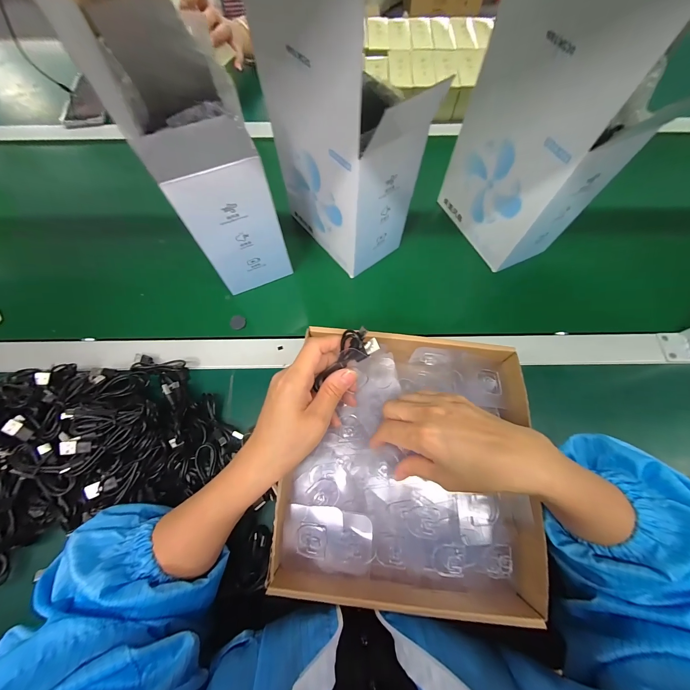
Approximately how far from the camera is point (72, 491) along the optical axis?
0.281 m

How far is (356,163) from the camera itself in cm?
26.9

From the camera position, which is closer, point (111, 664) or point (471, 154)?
point (111, 664)

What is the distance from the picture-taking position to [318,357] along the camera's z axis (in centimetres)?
24.7

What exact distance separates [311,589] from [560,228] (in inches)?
19.57

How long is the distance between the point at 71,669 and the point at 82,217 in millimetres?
1736

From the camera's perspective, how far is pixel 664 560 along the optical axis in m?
0.205

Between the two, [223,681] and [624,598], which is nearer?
[223,681]

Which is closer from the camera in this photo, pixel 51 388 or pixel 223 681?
pixel 223 681

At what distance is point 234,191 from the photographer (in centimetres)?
28.7

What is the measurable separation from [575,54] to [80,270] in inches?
72.59

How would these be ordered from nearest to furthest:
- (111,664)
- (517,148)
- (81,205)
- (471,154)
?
(111,664)
(517,148)
(471,154)
(81,205)

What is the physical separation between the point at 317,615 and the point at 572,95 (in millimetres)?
488

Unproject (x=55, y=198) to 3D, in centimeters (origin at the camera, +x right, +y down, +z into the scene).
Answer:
(-121.1, -61.2, 121.7)

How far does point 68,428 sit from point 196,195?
27.0 centimetres

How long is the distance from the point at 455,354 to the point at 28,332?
1591mm

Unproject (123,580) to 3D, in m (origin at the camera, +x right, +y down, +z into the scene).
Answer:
(-0.168, 0.178, 0.220)

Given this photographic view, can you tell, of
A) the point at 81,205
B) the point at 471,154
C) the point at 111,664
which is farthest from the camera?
the point at 81,205

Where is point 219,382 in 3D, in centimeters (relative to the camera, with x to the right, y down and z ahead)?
(-16.1, 4.9, 37.4)

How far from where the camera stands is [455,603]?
25.4cm

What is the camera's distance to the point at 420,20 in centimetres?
56.9

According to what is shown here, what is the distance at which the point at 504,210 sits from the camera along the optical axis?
373mm

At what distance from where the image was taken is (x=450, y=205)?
1.527ft
